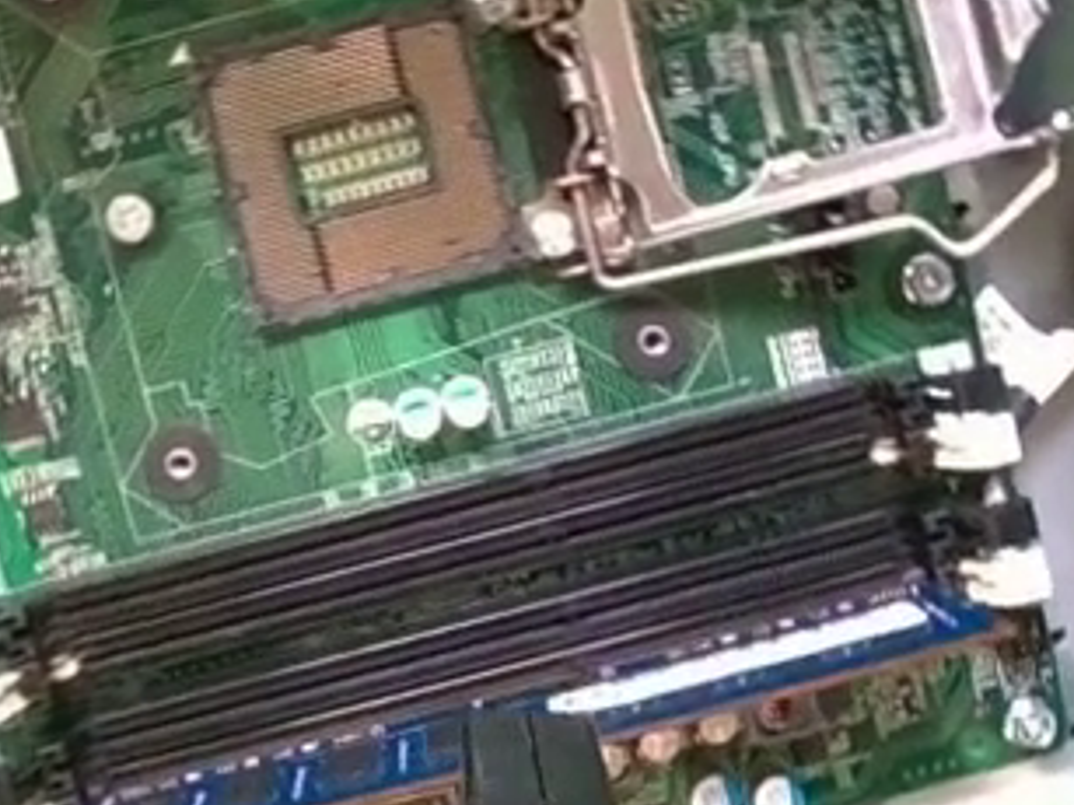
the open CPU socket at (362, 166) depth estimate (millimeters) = 209
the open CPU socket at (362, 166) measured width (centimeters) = 4
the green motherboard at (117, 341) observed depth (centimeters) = 21
